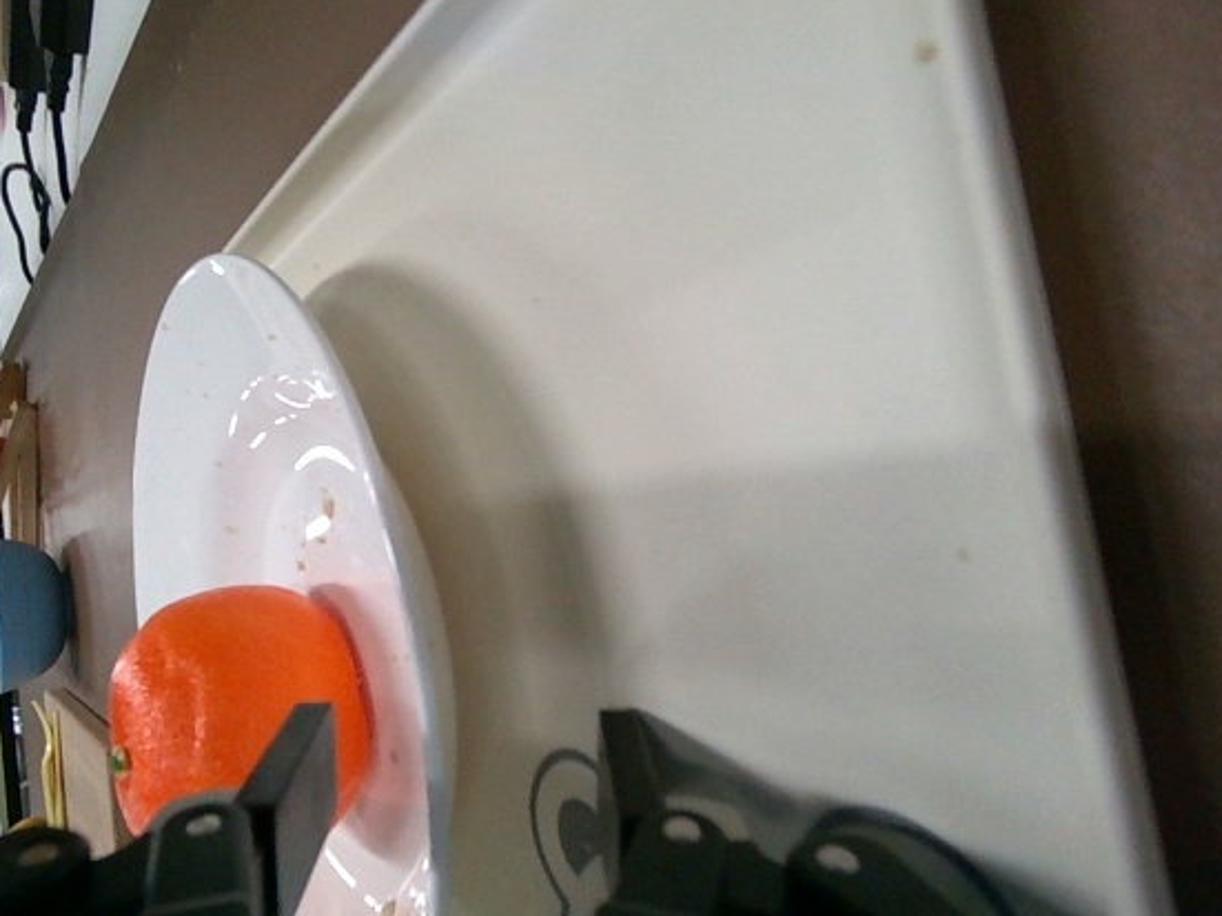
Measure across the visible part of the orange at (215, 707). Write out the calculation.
Actual size ≈ 6.6 cm
Endpoints: (108, 716), (369, 696)
Apparent size = √((369 - 108)² + (716 - 696)²) = 262 px
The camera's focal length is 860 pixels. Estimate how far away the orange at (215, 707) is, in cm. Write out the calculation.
Distance = focal length · actual size / apparent size = 860 · 6.6 / 262 = 21.7 cm
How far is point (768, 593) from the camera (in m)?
0.129
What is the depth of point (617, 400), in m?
0.153
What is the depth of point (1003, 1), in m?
0.101
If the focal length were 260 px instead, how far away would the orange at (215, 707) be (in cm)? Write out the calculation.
Distance = focal length · actual size / apparent size = 260 · 6.6 / 262 = 6.5 cm
